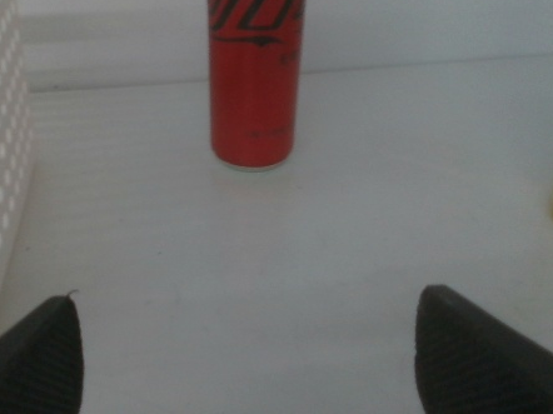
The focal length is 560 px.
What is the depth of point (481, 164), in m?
0.377
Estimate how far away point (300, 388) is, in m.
0.235
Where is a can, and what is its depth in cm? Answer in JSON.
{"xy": [257, 65], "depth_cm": 31.6}
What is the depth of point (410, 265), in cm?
29.5
